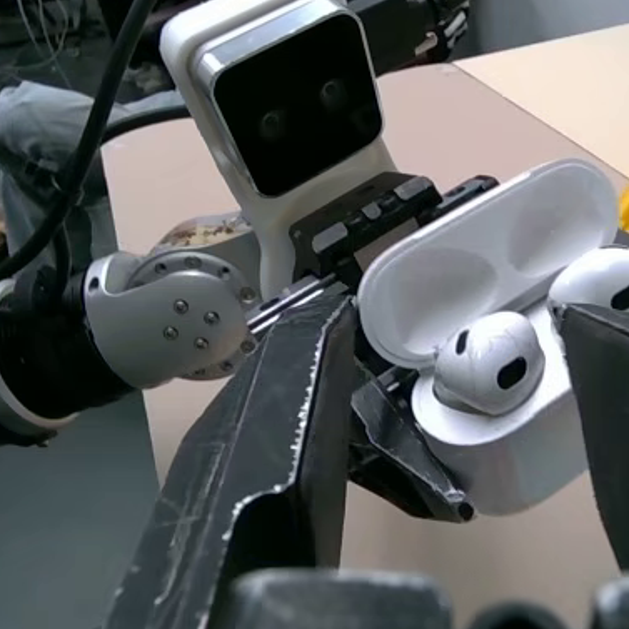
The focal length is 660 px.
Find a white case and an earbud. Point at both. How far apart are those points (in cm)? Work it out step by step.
White case: pixel (486, 259), depth ≈ 12.1 cm
Earbud: pixel (491, 366), depth ≈ 10.7 cm
Offset in the image plane ≈ 1.8 cm
Depth offset = 12.1 - 10.7 = 1.4 cm
Straight-line distance = √(offset in the image plane² + depth offset²) = √(1.8² + 1.4²) = 2.3 cm
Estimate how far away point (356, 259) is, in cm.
17.1
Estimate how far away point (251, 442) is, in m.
0.062
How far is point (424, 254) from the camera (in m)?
0.118
